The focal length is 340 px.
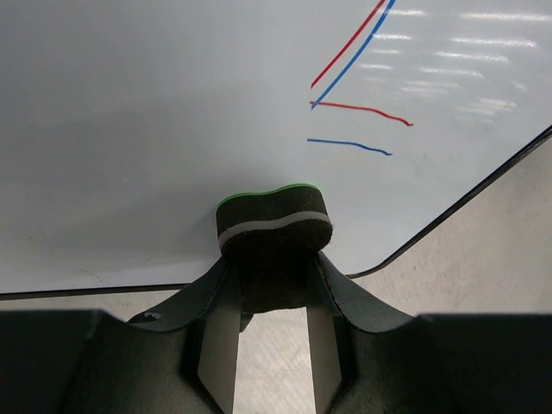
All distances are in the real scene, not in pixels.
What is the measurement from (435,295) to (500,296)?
83 millimetres

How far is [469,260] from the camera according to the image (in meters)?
0.281

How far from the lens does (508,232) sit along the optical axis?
295 millimetres

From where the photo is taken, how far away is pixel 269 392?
226 mm

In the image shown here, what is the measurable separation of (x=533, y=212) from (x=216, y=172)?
318mm

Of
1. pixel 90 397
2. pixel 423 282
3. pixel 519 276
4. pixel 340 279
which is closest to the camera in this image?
pixel 90 397

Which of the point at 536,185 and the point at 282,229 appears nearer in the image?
the point at 282,229

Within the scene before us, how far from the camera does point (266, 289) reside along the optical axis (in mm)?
117

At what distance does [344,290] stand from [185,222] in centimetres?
6.7

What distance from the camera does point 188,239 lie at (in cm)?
13.8

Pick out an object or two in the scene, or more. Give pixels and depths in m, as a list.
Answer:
- black felt eraser [274,226]: 0.111 m

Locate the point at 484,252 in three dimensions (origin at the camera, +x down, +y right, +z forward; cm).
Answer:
(3.4, 17.6, 28.7)

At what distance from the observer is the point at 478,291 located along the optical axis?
0.292 metres

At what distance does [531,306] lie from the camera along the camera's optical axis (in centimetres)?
32.4

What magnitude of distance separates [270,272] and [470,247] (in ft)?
0.751

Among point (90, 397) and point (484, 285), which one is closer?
point (90, 397)

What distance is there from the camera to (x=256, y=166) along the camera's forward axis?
112mm

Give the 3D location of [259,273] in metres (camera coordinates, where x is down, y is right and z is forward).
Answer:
(0.019, -0.006, 0.106)
